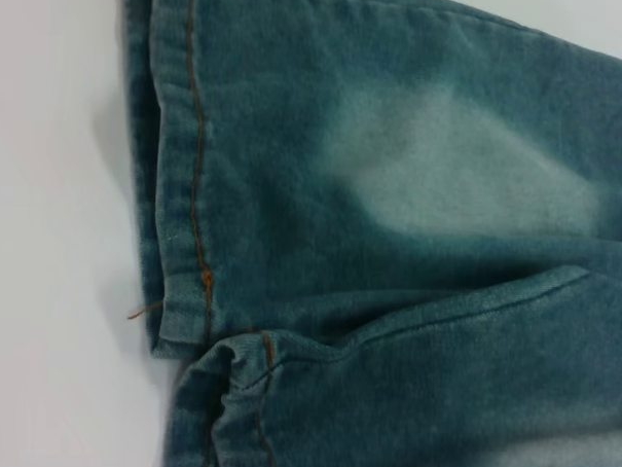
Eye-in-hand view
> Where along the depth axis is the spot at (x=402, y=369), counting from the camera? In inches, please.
~9.2 in
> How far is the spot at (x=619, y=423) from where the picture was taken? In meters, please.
~0.293 m
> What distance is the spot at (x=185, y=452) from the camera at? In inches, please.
~7.6 in
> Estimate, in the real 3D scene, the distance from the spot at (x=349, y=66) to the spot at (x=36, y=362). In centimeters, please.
~19.0 cm
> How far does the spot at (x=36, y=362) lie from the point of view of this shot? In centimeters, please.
~18.6 cm
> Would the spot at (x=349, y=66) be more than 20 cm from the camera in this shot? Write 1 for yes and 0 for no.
1
